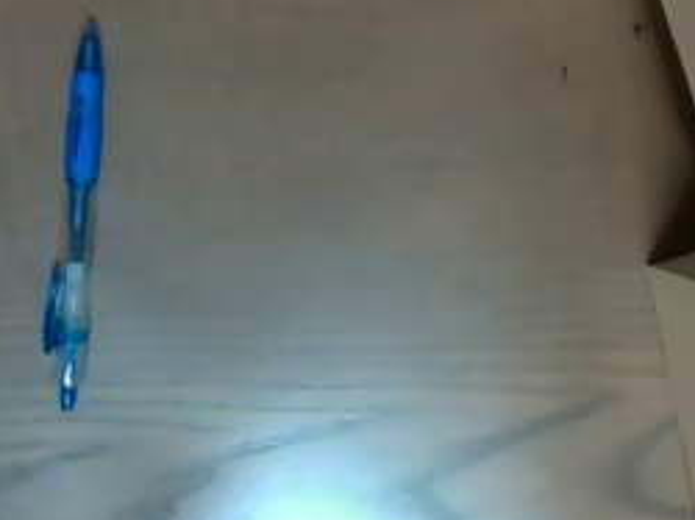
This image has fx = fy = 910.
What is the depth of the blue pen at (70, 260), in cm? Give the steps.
Physical size ≈ 14.6 cm
Endpoints: (61, 407), (86, 24)
Size in the image = √((86 - 61)² + (407 - 24)²) = 384 px
Distance from the camera = focal length · physical size / size in the image = 910 · 14.6 / 384 = 34.6 cm
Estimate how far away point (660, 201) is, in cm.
40.8
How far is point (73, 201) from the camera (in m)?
0.339
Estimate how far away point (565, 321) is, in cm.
40.5
